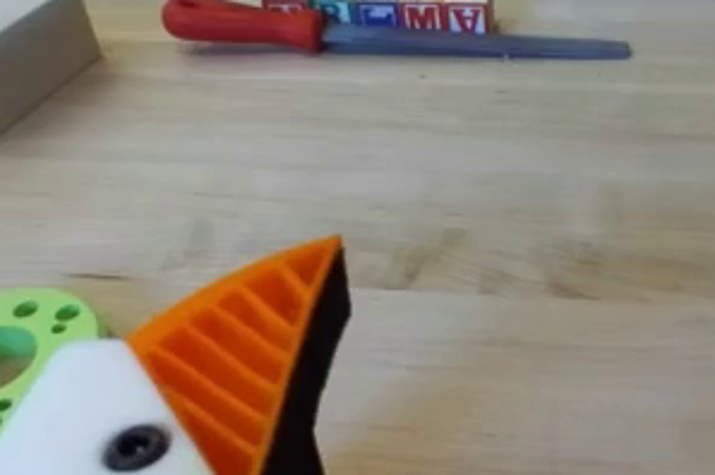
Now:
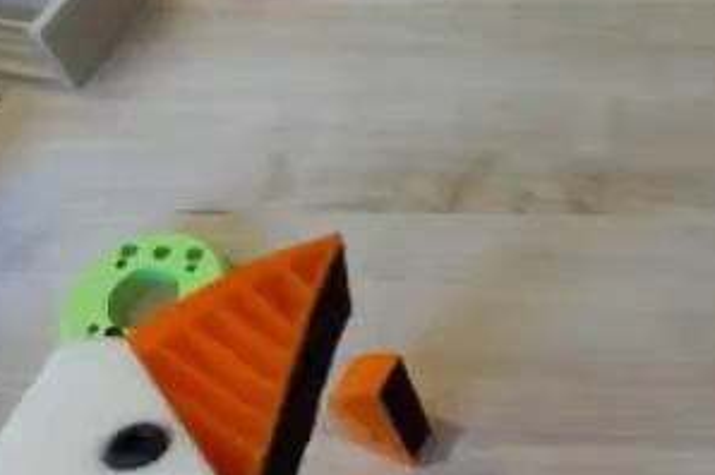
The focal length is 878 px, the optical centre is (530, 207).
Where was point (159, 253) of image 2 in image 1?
[22, 310]
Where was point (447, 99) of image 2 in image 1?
[412, 174]
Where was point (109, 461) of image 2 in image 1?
on the gripper
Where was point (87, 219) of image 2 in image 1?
out of view
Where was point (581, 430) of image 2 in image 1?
out of view
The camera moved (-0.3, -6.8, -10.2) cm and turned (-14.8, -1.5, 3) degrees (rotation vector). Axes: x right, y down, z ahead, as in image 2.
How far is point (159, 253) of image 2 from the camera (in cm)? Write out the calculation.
Match in image 1: (22, 310)
Lens distortion: small
With the camera's turn undone = (22, 310) rotated by (14.8, 1.5, -3) degrees = (53, 108)
Shift in y = 108 - 253 = -145 px
Pixels from centre = 108 - 207 = -99 px
Depth = (focal length × move down - pixels from centre × move ahead) / shift = (878 × (-6.8) - (-99) × (-10.2)) / (-145) = (-5970.4 - 1009.8) / (-145) = -6980.2 / (-145) = 48.1 cm
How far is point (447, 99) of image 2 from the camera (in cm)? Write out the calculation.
Match in image 1: (412, 174)
Lens distortion: small
With the camera's turn undone = (412, 174) rotated by (14.8, 1.5, -3) degrees = (423, -54)
Shift in y = -54 - 99 = -153 px
Pixels from centre = -54 - 207 = -261 px
Depth = (focal length × move down - pixels from centre × move ahead) / shift = (878 × (-6.8) - (-261) × (-10.2)) / (-153) = (-5970.4 - 2662.2) / (-153) = -8632.6 / (-153) = 56.4 cm
